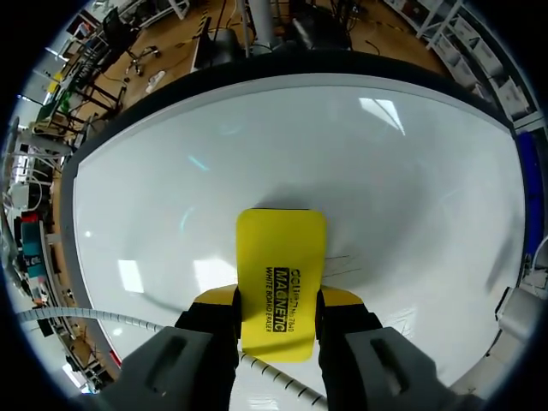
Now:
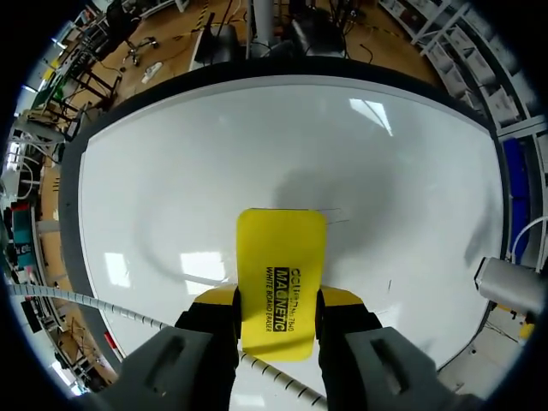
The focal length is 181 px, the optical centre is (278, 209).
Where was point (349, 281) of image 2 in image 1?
hidden
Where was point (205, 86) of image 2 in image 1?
[179, 101]
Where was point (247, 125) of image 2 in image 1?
[225, 148]
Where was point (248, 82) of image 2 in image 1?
[227, 90]
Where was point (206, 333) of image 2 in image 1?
on the gripper
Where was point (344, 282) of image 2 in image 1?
hidden
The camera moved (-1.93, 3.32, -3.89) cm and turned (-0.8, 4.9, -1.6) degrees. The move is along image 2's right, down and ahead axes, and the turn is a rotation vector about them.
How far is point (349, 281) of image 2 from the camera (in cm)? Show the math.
Same point in image 1: hidden, so can't triangulate
Depth ≈ 16.2 cm
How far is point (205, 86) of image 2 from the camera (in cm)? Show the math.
Same point in image 1: (179, 101)
Lens distortion: too large to triangulate
Depth ≈ 16.2 cm
